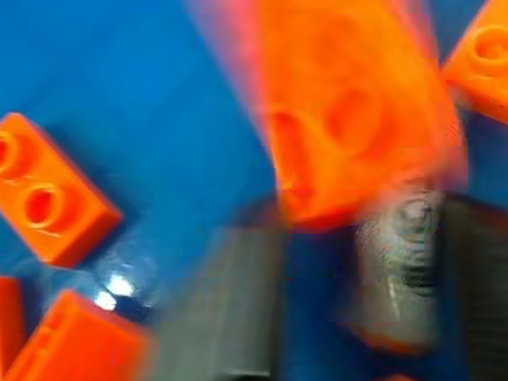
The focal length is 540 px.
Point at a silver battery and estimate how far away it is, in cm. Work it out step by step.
Location: (394, 308)
Opposite edges: (393, 349), (395, 194)
Apparent size = sqrt((395 - 393)**2 + (349 - 194)**2) = 155 px
Real size ~ 2.6 cm
Distance from the camera = focal length * real size / apparent size = 540 * 2.6 / 155 = 9.1 cm
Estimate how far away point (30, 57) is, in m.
0.133
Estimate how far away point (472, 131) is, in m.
0.109
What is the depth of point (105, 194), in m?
0.119
